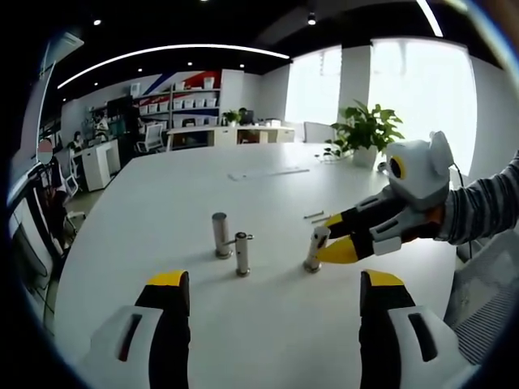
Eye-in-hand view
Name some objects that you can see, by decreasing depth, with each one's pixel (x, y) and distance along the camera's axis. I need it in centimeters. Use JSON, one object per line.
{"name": "white storage bin", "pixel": [199, 121], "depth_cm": 440.5}
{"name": "white storage bin", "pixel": [199, 103], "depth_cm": 418.6}
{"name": "white storage bin", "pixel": [208, 82], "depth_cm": 406.7}
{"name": "white storage bin", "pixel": [188, 104], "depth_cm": 402.5}
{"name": "white storage bin", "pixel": [178, 104], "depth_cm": 388.1}
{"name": "white storage bin", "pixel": [152, 108], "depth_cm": 356.3}
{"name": "green potted plant", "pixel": [232, 117], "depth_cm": 304.7}
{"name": "white office chair", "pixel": [315, 132], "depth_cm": 169.5}
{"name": "green potted plant", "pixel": [364, 132], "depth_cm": 71.9}

